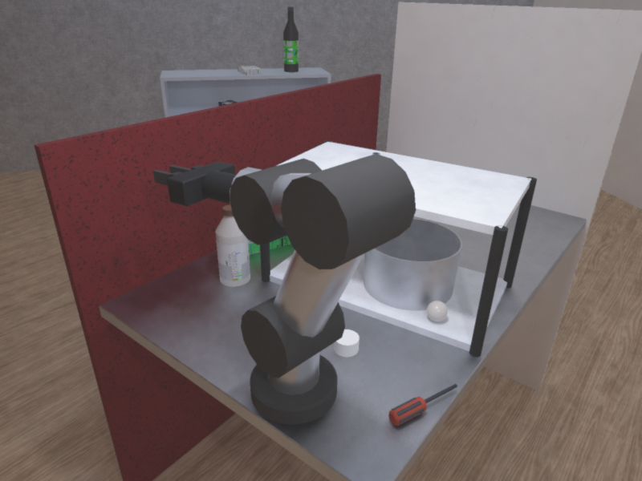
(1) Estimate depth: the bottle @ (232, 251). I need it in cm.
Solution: I'd say 103.2 centimeters.
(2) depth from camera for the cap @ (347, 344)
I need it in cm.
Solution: About 86.4 centimeters from the camera.
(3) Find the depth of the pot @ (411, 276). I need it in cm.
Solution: I'd estimate 93.9 centimeters.
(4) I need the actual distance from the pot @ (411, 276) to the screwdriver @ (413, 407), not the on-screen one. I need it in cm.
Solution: About 27.4 centimeters, straight-line.
